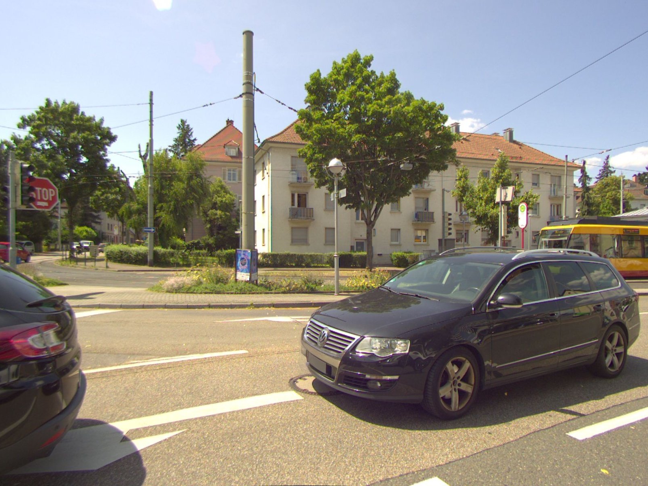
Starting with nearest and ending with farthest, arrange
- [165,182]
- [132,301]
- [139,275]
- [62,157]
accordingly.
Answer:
1. [132,301]
2. [139,275]
3. [165,182]
4. [62,157]

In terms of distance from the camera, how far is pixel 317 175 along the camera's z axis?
22.2 meters

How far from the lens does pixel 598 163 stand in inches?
3074

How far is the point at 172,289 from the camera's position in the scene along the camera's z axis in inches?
425

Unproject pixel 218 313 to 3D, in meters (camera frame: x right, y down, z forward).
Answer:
(-2.27, 1.44, 8.40)

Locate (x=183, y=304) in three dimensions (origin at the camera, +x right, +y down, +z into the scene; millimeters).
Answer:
(-3312, 1385, 9224)

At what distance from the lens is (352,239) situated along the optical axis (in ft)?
119

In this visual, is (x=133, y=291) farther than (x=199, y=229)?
No

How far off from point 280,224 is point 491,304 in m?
30.0

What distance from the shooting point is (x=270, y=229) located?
33.2 m

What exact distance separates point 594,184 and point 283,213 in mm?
64930

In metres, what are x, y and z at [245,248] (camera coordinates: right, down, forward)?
(-2.28, 0.16, 11.49)

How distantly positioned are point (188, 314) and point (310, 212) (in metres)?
26.2

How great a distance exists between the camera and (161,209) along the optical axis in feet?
92.8

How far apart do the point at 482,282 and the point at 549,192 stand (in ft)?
152

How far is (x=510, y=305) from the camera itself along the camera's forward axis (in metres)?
3.90

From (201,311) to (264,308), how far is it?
1.41 m

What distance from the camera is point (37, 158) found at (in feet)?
98.9

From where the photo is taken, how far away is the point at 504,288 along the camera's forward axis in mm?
4850

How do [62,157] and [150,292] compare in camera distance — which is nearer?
[150,292]

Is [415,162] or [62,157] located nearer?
[415,162]

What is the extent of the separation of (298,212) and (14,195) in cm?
2382

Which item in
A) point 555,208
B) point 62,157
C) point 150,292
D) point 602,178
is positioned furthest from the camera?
point 602,178
